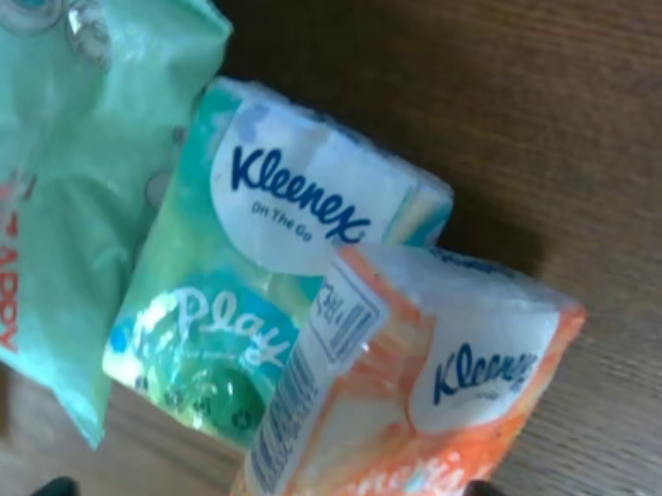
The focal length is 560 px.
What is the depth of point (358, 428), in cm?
8.9
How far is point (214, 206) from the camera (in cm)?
10.9
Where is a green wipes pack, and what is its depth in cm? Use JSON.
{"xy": [289, 190], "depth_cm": 10.4}
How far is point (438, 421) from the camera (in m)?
0.095
